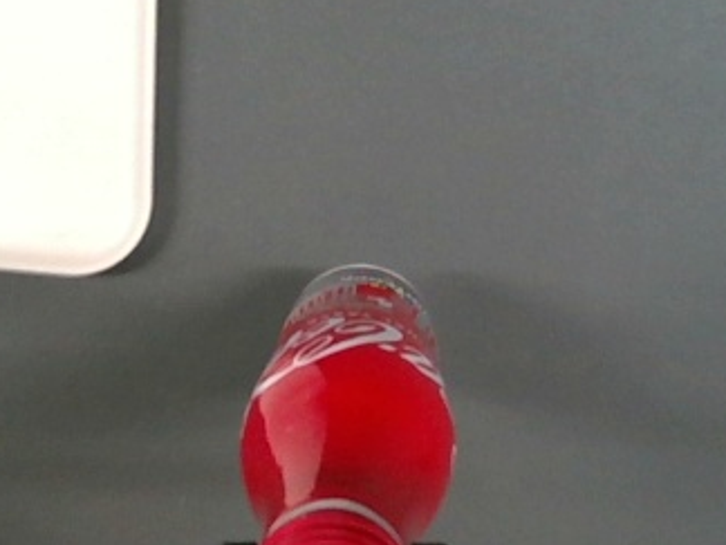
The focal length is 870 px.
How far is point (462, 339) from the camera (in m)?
0.38
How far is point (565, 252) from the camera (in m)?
0.37
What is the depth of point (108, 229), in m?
0.36
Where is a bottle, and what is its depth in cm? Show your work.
Pixel: (348, 436)
Edges: (247, 488), (444, 488)
Size in the image = 444 - 247 = 197 px
True size ≈ 4.3 cm
Distance = focal length × true size / size in the image = 870 × 4.3 / 197 = 19.0 cm
